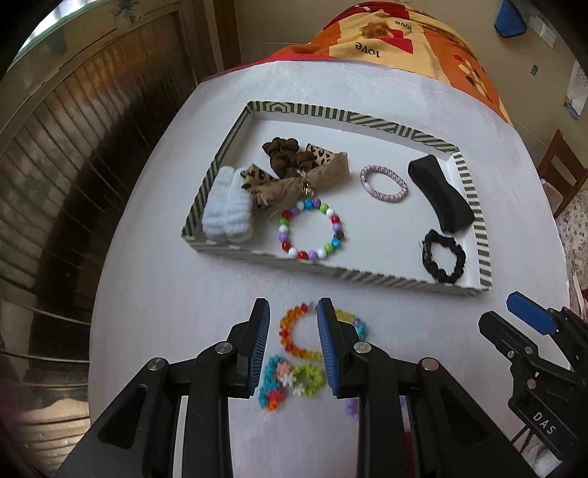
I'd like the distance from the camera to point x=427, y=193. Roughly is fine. 0.25 m
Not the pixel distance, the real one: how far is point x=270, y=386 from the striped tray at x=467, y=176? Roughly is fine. 0.35 m
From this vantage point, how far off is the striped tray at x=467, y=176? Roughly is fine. 0.24 m
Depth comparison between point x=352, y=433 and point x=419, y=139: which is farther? point x=419, y=139
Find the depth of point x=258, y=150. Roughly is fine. 0.28 m
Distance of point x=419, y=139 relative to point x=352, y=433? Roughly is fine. 0.38 m
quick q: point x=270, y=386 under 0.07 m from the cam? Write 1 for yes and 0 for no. 0
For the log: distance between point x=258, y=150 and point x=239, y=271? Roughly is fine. 0.16 m
